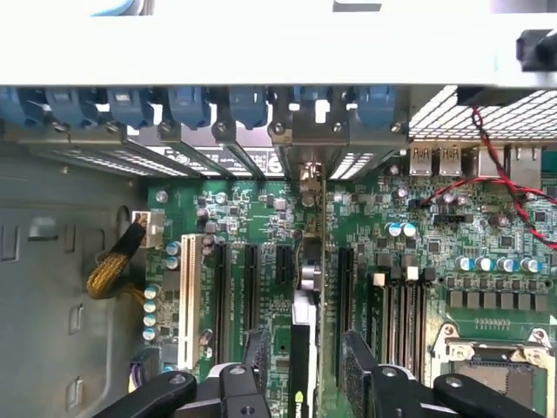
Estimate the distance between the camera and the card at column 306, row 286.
172 millimeters
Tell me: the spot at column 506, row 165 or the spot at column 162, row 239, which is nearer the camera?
the spot at column 506, row 165
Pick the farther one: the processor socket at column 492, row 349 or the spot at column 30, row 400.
the processor socket at column 492, row 349
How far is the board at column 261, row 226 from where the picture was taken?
233 millimeters
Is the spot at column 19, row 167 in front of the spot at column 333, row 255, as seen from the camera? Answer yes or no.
yes
